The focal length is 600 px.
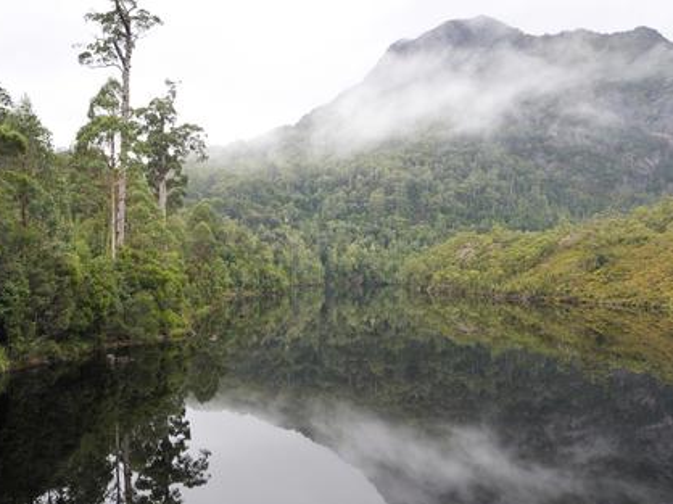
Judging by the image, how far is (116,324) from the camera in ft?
123

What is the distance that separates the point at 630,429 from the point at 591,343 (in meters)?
27.6

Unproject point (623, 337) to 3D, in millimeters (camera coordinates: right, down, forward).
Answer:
(26412, 7939, 55503)

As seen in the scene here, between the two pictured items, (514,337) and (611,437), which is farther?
(514,337)

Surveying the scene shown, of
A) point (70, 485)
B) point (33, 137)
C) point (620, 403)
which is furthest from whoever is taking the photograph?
point (33, 137)

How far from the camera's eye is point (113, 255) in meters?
36.8

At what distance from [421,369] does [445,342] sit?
579 inches

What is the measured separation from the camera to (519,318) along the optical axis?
76.9m

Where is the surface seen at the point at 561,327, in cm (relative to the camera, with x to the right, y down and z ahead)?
(2404, 821, 6457)

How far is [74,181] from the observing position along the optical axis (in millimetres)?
53439

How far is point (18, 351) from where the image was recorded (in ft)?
95.8

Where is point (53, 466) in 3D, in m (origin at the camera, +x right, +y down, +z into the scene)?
(-8.55, 6.47, 17.42)

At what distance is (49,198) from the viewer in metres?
35.9

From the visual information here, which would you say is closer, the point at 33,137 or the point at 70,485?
the point at 70,485

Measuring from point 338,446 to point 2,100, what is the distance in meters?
38.9

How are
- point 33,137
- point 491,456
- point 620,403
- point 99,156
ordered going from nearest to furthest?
point 491,456
point 620,403
point 99,156
point 33,137

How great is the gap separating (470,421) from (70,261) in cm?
2180

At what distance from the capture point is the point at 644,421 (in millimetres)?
26630

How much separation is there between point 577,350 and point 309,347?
2167 centimetres

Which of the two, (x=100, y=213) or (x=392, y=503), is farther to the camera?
(x=100, y=213)

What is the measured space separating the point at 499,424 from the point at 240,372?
54.7 ft

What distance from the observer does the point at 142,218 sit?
51.7 metres

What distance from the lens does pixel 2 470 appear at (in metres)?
16.8
